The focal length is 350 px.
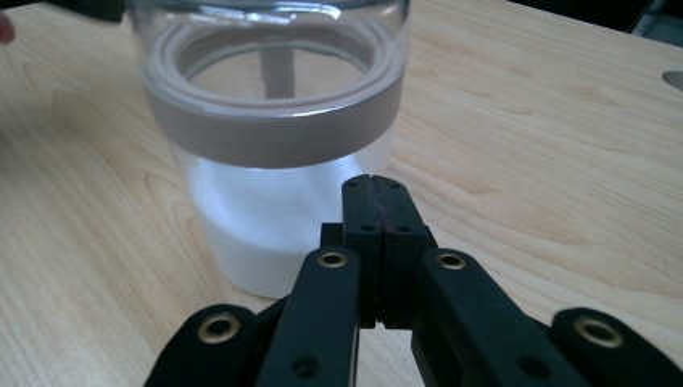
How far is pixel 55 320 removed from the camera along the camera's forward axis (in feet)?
0.449

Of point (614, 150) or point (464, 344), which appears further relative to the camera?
point (614, 150)

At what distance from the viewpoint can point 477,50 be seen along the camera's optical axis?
326 millimetres

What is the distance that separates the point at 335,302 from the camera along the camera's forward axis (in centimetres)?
6.1

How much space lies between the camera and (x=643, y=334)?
0.144 metres

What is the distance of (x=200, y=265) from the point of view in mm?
157

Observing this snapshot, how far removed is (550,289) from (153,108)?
171mm

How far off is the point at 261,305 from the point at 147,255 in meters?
0.062

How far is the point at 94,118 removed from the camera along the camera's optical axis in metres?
0.229

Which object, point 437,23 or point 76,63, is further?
point 437,23

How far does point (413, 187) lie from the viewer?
0.197 m

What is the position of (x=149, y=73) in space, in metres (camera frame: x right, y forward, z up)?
(-0.052, 0.094, 0.032)

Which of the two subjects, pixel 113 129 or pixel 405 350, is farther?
pixel 113 129

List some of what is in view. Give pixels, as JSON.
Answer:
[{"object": "grey seal ring", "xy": [274, 134]}]

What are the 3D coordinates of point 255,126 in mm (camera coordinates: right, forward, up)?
(-20, 82, 16)

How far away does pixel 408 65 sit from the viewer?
0.985ft

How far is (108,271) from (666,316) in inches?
9.53

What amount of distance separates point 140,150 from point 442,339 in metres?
0.206
